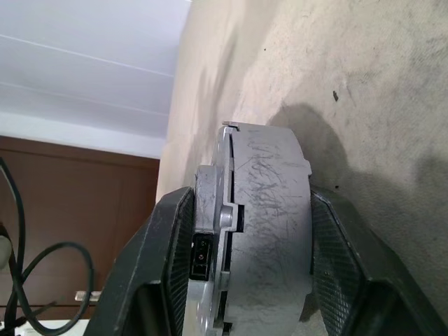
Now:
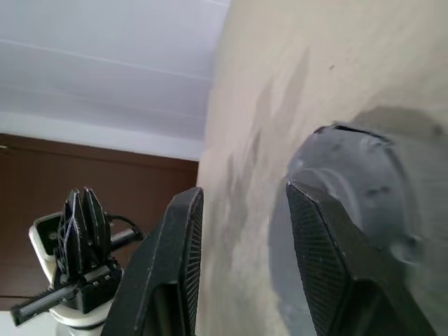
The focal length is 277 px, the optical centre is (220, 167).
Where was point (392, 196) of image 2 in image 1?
moved
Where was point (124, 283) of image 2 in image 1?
on the gripper
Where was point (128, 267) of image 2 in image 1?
on the gripper
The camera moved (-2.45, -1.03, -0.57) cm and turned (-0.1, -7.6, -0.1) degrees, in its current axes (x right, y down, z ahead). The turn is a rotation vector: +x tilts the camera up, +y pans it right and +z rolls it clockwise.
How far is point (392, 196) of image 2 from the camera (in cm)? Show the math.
Match in image 1: it moved, so can't triangulate
Estimated depth ≈ 8.3 cm
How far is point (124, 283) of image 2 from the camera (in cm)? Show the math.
Match in image 1: it moves with the camera, so can't triangulate
Estimated depth ≈ 5.9 cm
